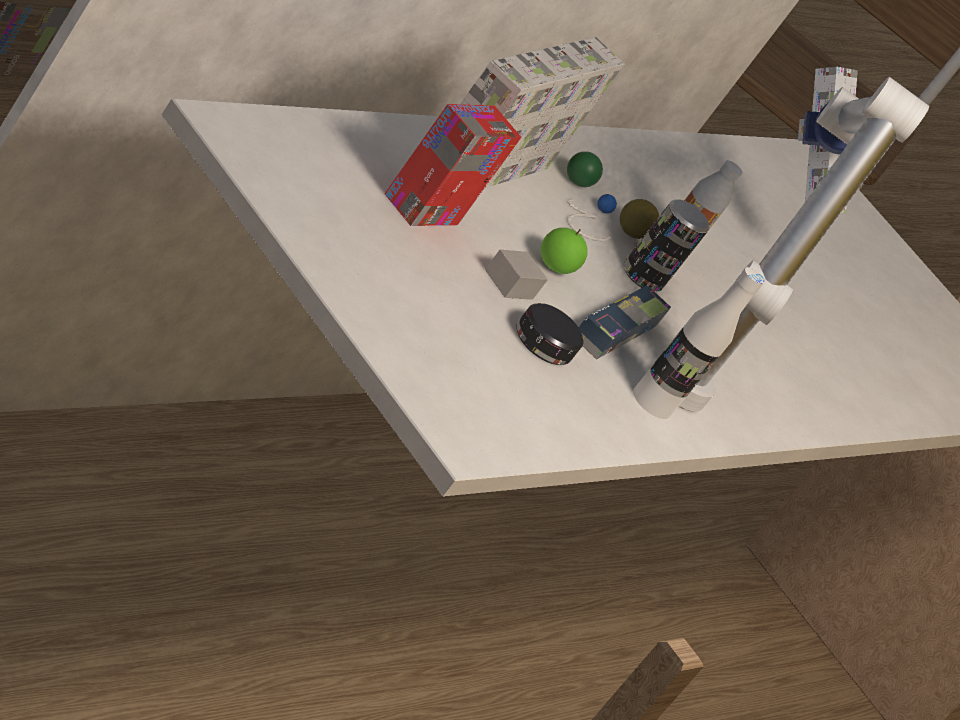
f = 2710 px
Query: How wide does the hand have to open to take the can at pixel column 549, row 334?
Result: 0.08 m
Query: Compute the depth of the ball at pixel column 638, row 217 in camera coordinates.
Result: 3.83 m
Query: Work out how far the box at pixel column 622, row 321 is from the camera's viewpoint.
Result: 3.57 m
